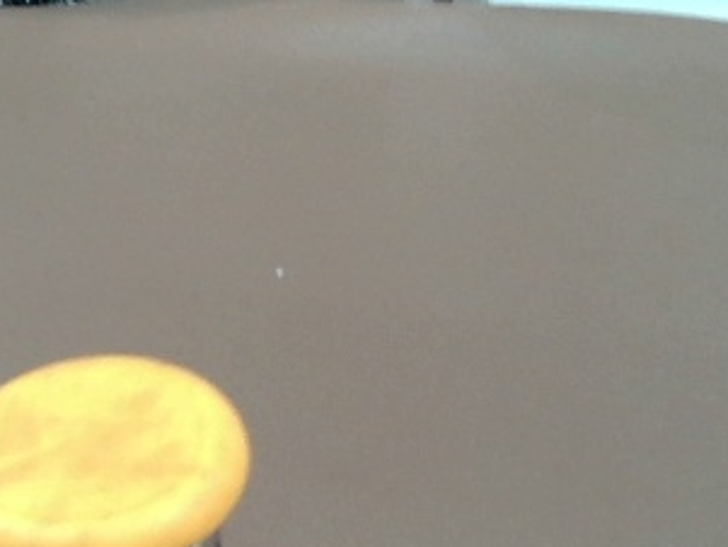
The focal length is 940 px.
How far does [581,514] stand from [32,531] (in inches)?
5.66

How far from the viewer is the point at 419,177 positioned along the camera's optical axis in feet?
1.186

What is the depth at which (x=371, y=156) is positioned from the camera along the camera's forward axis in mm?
380

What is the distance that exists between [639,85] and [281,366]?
0.856ft

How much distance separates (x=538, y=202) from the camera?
34.5 cm

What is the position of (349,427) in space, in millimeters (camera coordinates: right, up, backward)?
(-4, -38, -232)

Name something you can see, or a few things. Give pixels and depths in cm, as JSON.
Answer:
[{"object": "button", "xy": [88, 470], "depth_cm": 9.9}]

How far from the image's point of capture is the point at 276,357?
10.14 inches

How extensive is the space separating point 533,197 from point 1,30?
359 mm

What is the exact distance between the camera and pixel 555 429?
0.767 ft

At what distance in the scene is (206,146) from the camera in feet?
1.273

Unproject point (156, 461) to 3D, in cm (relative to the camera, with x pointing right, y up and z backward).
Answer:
(-2.3, -2.1, -10.1)

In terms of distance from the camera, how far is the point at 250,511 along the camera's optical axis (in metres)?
0.205

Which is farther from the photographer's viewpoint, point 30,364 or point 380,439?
point 30,364

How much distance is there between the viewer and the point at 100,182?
357 millimetres

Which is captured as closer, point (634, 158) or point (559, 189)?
point (559, 189)

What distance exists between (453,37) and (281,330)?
28.7 centimetres

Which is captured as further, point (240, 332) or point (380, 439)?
point (240, 332)
